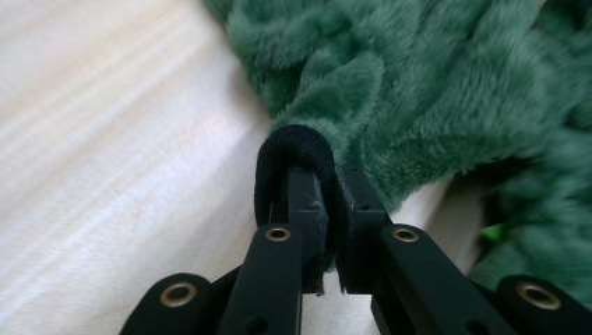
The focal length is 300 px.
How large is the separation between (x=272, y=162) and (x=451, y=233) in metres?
0.090

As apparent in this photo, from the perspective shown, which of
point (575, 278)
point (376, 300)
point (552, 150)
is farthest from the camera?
point (552, 150)

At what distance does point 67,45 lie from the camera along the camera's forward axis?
12.6cm

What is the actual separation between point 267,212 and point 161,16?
4.24 inches

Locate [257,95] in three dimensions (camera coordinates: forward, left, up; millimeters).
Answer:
(135, 17, 32)

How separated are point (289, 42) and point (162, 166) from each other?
0.071m

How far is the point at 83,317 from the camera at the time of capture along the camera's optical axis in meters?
0.099

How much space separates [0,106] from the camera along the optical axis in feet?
0.374

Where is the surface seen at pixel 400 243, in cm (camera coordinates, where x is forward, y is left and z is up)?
(6.7, -2.3, -1.7)

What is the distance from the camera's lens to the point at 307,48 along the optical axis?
12.3 cm

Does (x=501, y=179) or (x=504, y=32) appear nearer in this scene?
(x=504, y=32)

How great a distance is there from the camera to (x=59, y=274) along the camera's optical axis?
0.101 meters

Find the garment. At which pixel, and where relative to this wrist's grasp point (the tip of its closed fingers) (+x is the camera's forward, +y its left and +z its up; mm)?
[432,90], offset (11, -47, 40)

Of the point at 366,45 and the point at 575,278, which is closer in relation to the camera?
the point at 575,278

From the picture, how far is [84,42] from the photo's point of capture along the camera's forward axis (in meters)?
0.128

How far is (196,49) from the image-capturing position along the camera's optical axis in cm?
13.7

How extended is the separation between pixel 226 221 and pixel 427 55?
0.349 feet

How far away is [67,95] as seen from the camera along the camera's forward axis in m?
0.120
